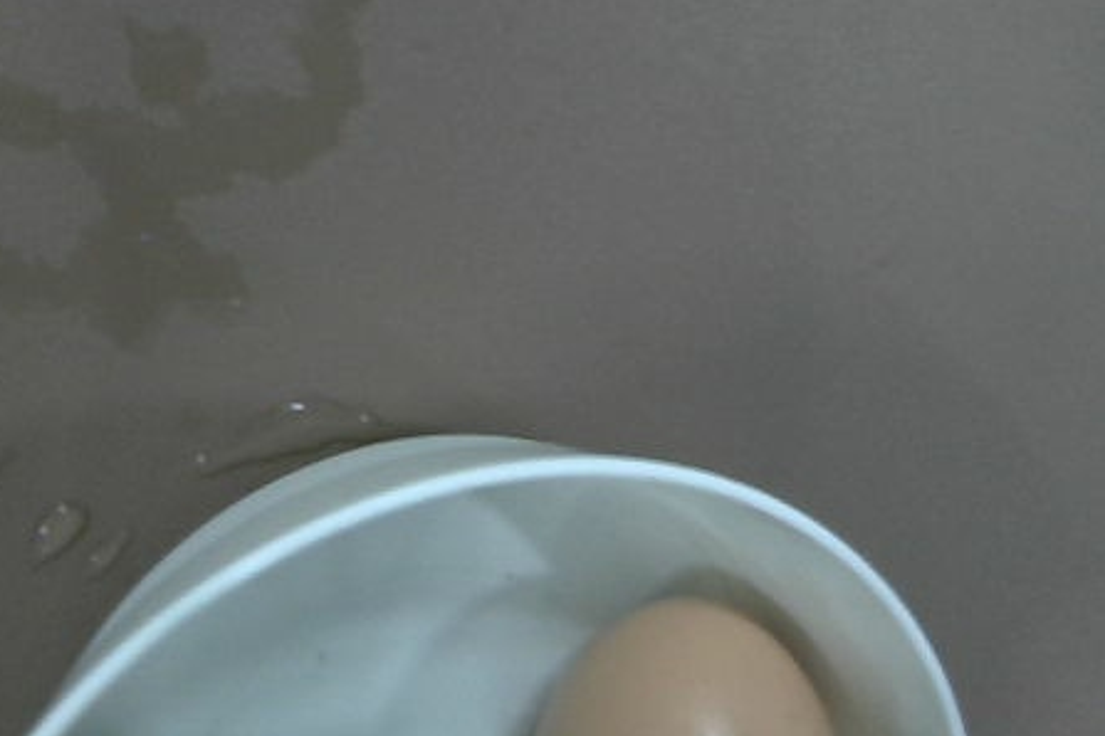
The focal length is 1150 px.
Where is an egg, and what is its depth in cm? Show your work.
Pixel: (683, 717)
Edges: (547, 707), (824, 707)
Apparent size = 824 - 547 = 277 px
Physical size ≈ 3.7 cm
Distance from the camera = focal length * physical size / apparent size = 1150 * 3.7 / 277 = 15.4 cm
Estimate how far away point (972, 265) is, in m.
0.193
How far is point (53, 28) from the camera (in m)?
0.137
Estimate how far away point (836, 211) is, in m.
0.181
